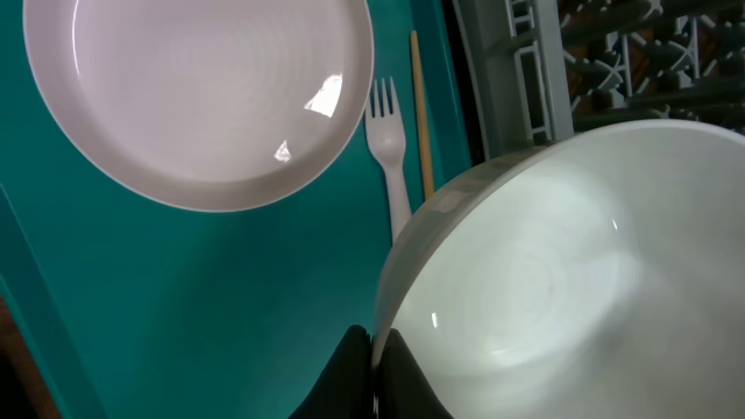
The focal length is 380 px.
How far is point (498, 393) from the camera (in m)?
0.14
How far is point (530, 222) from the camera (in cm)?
12.1
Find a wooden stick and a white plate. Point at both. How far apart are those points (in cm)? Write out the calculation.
Wooden stick: at (423, 127), depth: about 25.2 cm
White plate: at (205, 92), depth: about 22.9 cm
Gap in the image plane: about 13.6 cm
Depth gap = 25.2 - 22.9 = 2.3 cm
Straight-line distance = sqrt(gap in the image plane^2 + depth gap^2) = sqrt(13.6^2 + 2.3^2) = 13.8 cm
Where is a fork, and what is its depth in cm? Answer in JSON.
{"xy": [384, 126], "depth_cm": 24.7}
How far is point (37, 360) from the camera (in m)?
0.24
